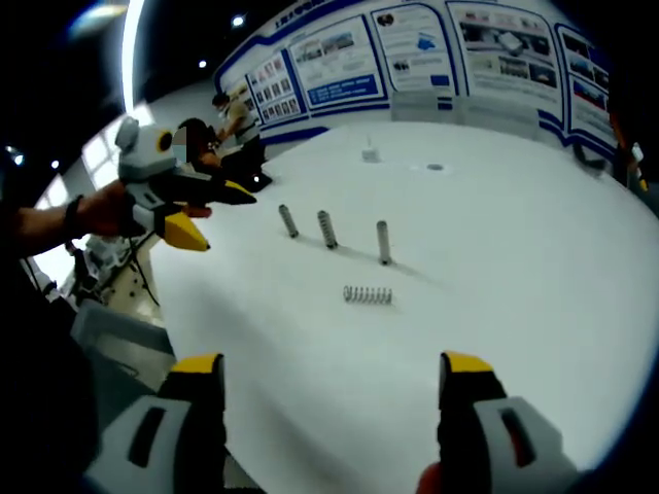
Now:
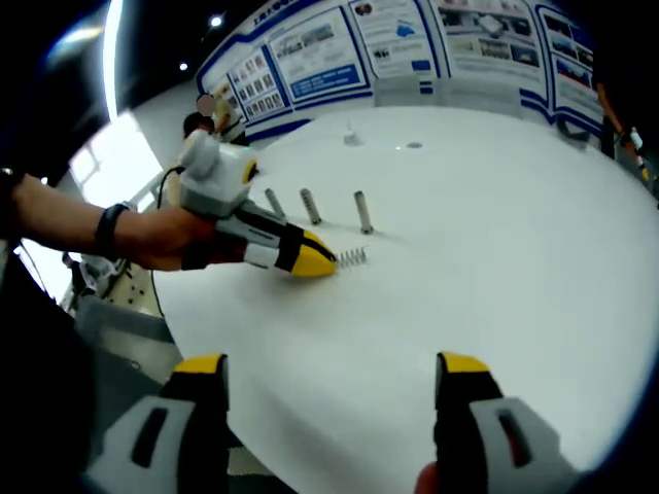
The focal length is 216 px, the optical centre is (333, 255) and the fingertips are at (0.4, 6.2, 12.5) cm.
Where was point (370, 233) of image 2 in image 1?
[388, 264]
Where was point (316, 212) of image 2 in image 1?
[333, 236]
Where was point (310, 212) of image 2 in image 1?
[326, 235]
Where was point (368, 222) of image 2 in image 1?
[387, 253]
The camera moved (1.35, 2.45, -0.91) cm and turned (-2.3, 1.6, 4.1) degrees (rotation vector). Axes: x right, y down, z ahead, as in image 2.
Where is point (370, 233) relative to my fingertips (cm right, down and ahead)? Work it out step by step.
In image 1: (388, 264)
Lens distortion: small
With the camera's turn undone = (388, 264) rotated by (2.3, -1.6, -4.1) degrees = (382, 252)
Shift in y = 252 - 233 = 19 px
Pixels from centre = 252 - 255 = -3 px
Depth = (focal length * move down - pixels from centre * move ahead) / shift = (216 * 2.45 - (-3) * (-0.91)) / 19 = (529.2 - 2.73) / 19 = 526.47 / 19 = 27.7 cm
Right of the camera = (x - centre x) * depth / focal length = (370 - 333) * 27.7 / 216 = 4.7 cm
Down from the camera = (y - centre y) * depth / focal length = (233 - 255) * 27.7 / 216 = -2.8 cm
Offset = (right, down, depth) - fingertips = (4.7, -2.8, 27.7) - (0.4, 6.2, 12.5) = (4.3, -9.0, 15.2) cm
Is that point where the fingertips would close? no
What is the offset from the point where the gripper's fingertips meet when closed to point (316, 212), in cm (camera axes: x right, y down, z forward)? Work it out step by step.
In image 1: (333, 236)
Lens distortion: too large to triangulate
Depth ≈ 30.6 cm
Right of the camera = (x - centre x) * depth / focal length = (316 - 333) * 30.6 / 216 = -2.4 cm
Down from the camera = (y - centre y) * depth / focal length = (212 - 255) * 30.6 / 216 = -6.1 cm
Offset = (right, down, depth) - fingertips = (-2.4, -6.1, 30.6) - (0.4, 6.2, 12.5) = (-2.8, -12.3, 18.1) cm
Is that point where the fingertips would close? no
